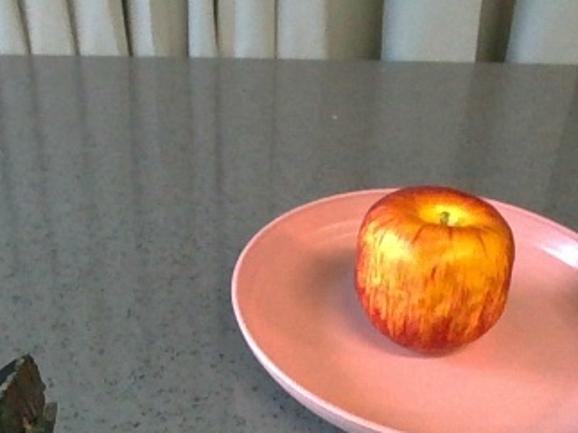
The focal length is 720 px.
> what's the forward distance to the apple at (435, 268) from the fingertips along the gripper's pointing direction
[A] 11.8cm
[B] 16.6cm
B
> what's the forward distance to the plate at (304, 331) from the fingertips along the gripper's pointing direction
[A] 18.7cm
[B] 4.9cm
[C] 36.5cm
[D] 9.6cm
A
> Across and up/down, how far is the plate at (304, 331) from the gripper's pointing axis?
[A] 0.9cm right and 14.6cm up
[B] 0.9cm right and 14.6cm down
B
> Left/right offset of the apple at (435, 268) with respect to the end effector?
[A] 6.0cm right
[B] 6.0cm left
A
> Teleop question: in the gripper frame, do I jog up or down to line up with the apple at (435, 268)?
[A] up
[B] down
B
